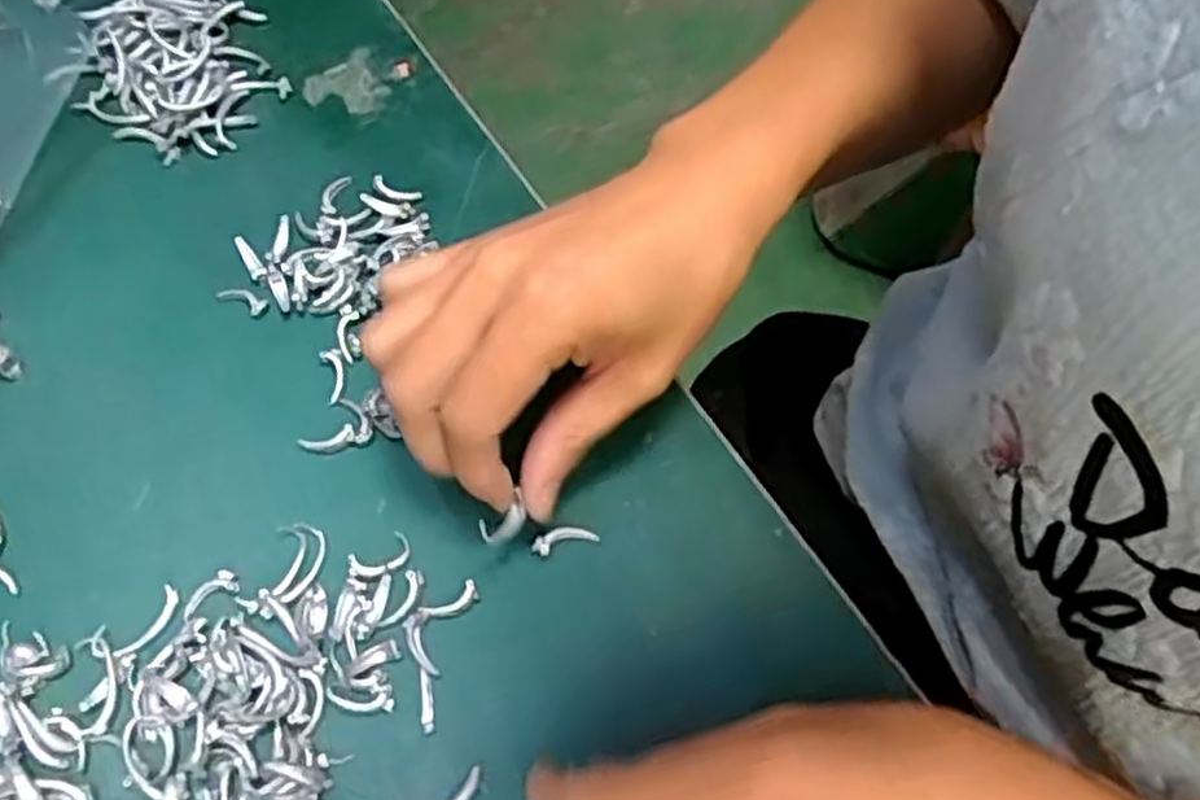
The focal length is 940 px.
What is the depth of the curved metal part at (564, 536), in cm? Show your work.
Endpoints: (531, 551), (595, 533)
True size ≈ 2.1 cm
Size in pixels = sqrt((595 - 531)^2 + (551 - 533)^2) = 66 px
Depth = focal length * true size / size in pixels = 940 * 2.1 / 66 = 29.9 cm
